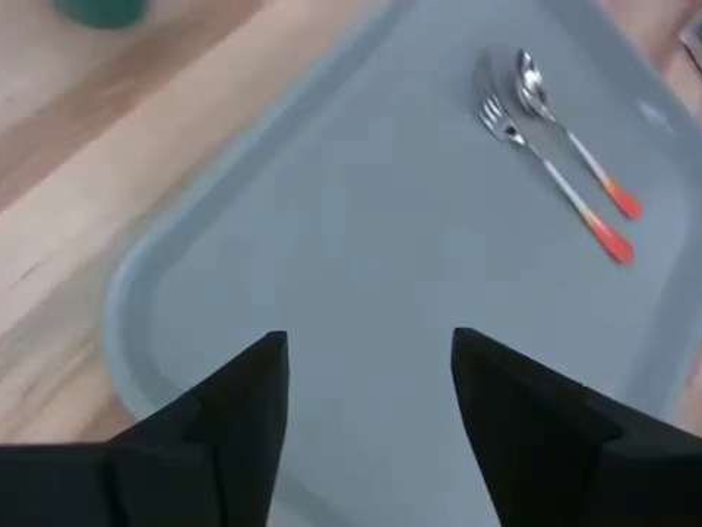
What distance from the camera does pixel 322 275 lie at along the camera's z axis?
289mm

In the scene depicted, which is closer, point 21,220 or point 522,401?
point 522,401

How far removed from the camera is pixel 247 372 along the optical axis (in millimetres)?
81

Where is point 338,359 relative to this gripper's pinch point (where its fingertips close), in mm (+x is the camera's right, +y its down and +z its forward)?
(-12, 38, 176)

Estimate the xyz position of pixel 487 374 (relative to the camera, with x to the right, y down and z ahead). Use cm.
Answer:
(2.5, 2.0, 8.7)

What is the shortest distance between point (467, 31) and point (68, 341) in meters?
0.346

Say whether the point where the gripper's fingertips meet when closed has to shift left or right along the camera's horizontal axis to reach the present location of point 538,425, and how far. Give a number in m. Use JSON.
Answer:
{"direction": "right", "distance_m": 0.024}

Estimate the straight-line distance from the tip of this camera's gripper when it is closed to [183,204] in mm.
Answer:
168

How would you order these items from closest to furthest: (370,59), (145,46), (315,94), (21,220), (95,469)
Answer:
(95,469)
(21,220)
(145,46)
(315,94)
(370,59)

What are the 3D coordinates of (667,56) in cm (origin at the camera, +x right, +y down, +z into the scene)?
(30.7, -20.1, 47.6)

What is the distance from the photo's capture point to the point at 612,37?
16.22 inches

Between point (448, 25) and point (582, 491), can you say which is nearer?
point (582, 491)

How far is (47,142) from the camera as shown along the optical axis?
24.0cm

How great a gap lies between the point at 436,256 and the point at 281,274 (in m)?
0.110

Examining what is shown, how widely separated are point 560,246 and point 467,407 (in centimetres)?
30.9

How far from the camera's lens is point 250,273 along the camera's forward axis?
0.272m

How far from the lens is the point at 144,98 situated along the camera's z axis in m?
0.264

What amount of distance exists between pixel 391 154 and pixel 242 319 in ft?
0.490

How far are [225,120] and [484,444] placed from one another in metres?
0.246

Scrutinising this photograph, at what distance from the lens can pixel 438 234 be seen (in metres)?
0.328

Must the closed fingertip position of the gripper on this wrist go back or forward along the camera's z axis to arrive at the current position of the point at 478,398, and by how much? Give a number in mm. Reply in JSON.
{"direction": "back", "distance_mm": 17}

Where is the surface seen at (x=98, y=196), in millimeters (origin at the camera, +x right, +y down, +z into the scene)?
(-135, -36, 246)

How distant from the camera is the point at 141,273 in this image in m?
0.231

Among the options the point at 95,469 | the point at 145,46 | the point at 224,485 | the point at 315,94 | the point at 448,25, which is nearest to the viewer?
the point at 95,469

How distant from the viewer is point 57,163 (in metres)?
0.240

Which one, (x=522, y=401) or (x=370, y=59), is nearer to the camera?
(x=522, y=401)

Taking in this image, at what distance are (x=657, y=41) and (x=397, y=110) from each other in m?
0.319
